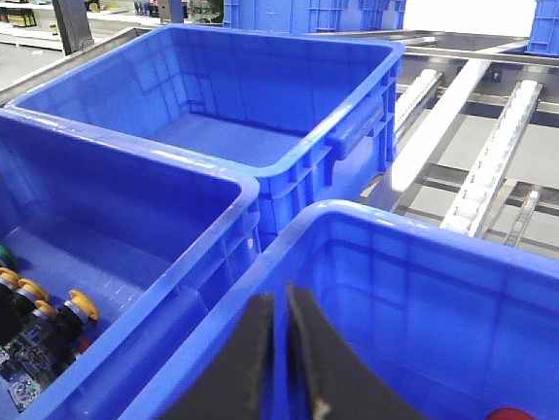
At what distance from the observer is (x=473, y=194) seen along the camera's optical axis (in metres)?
0.600

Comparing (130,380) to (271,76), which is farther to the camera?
(271,76)

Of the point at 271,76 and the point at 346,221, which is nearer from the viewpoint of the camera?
the point at 346,221

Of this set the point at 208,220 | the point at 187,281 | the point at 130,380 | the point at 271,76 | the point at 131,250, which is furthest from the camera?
the point at 271,76

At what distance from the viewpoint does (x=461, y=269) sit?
32.0cm

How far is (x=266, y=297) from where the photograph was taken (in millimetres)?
114

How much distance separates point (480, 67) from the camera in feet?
2.692

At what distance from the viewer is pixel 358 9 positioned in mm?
1385

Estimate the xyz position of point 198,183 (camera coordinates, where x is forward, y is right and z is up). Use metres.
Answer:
(0.424, -0.072, 0.024)

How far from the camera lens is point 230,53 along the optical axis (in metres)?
0.727

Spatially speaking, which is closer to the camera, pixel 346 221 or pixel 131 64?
pixel 346 221

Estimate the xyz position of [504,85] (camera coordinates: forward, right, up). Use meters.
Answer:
(0.839, 0.394, 0.220)

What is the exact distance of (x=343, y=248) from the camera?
37.3cm

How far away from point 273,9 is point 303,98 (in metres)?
0.800

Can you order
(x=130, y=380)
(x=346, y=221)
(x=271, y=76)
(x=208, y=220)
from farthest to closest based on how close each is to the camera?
(x=271, y=76)
(x=208, y=220)
(x=346, y=221)
(x=130, y=380)

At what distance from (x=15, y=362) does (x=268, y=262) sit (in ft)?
0.947

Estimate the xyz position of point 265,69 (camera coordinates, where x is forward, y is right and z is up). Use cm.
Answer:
(70.5, -2.0, 20.9)

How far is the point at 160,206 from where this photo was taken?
19.26 inches

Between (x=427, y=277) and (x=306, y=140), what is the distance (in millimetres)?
168

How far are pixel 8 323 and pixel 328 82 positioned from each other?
0.475 m

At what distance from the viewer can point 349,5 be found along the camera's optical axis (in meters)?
1.348

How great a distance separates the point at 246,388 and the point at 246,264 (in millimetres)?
325

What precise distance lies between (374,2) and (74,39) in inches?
34.03
